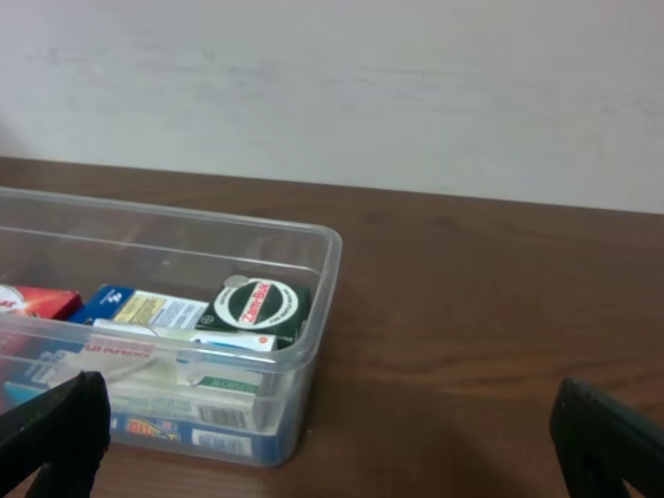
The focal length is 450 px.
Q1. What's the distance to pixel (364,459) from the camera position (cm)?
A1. 26.8

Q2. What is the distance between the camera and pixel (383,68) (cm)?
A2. 54.2

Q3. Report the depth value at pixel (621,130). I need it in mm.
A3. 559

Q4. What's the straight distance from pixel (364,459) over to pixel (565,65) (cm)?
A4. 50.1

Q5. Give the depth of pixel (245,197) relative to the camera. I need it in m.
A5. 0.573

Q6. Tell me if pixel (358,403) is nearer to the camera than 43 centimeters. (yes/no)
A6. Yes.

